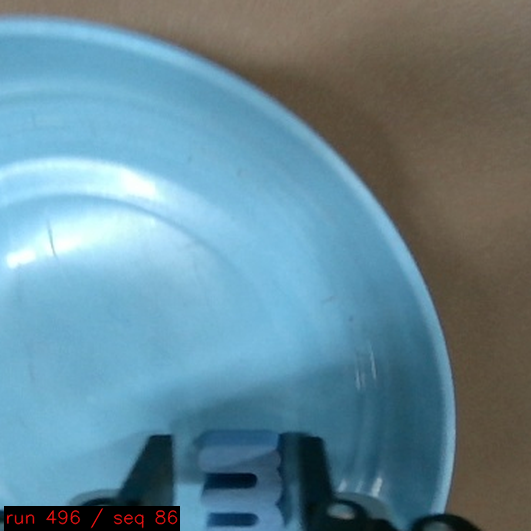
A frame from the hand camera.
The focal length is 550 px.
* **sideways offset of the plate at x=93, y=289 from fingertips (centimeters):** 3.8 to the left
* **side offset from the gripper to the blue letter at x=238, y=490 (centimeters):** 0.2 to the right
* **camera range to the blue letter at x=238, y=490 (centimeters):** 15.6
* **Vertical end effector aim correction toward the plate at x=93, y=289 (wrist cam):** up
